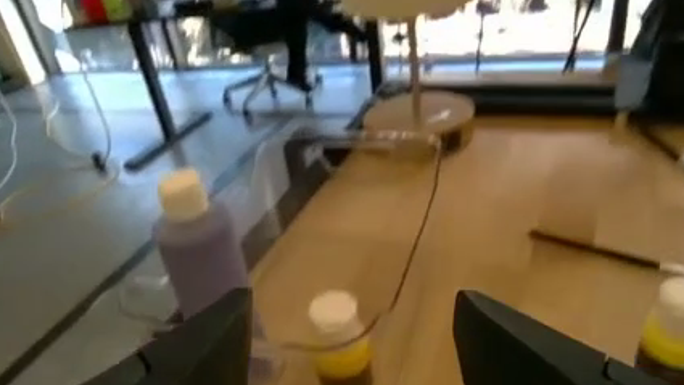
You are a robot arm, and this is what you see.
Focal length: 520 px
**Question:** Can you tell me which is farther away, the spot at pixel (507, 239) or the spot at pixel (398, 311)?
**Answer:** The spot at pixel (507, 239).

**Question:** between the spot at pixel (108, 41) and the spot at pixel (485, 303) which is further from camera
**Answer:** The spot at pixel (108, 41).

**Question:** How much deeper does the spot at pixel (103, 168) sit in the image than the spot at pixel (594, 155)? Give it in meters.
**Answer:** 2.266 m.

